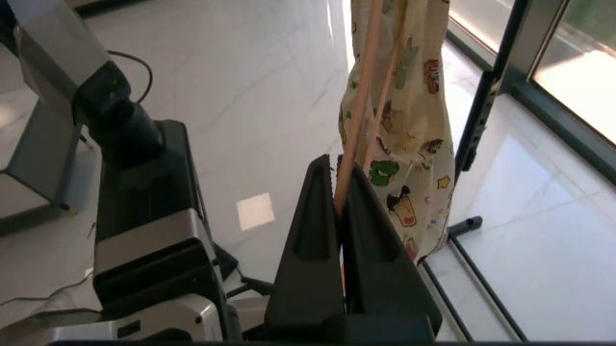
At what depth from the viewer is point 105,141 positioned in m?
0.446

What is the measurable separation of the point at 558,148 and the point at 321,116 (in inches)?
39.72

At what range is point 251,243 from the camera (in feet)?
3.996

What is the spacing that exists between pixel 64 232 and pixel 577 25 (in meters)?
2.273

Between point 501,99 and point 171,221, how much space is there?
5.157 feet

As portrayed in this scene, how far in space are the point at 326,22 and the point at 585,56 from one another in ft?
4.609

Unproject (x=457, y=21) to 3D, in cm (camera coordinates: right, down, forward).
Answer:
(87.6, -88.6, 180.6)

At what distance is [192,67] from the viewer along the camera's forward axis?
6.781 ft

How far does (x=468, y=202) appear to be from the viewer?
3.971ft

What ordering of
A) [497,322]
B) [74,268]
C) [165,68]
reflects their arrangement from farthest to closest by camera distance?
[165,68]
[74,268]
[497,322]

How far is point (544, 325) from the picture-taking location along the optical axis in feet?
3.064

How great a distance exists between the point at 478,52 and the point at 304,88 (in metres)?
0.935

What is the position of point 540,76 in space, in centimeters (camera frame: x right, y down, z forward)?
(104.6, -43.7, 138.9)

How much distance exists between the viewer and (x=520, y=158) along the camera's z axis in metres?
1.268

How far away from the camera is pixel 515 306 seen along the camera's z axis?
0.982m

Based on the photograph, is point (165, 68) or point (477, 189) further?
point (165, 68)

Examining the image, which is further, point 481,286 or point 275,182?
point 275,182

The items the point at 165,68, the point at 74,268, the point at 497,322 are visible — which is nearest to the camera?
the point at 497,322

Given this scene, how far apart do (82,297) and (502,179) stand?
5.558ft

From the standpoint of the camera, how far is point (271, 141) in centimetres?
152.4

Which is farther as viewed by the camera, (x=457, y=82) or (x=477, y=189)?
(x=457, y=82)

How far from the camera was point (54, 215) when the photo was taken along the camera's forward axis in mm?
1449

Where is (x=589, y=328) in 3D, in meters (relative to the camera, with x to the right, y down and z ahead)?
(0.822, 0.451, 0.905)
